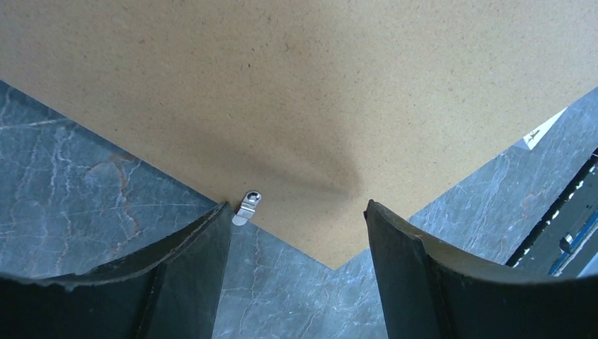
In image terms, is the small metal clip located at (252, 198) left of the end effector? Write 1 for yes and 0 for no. 1
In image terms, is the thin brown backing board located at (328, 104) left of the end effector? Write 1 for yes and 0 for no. 0
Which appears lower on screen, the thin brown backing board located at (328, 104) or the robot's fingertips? The robot's fingertips.
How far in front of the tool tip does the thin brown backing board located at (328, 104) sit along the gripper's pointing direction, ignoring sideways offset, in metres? 0.025 m.
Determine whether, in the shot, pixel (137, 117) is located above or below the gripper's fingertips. Above.
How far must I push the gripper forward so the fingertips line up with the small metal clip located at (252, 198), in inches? 0.2 in.
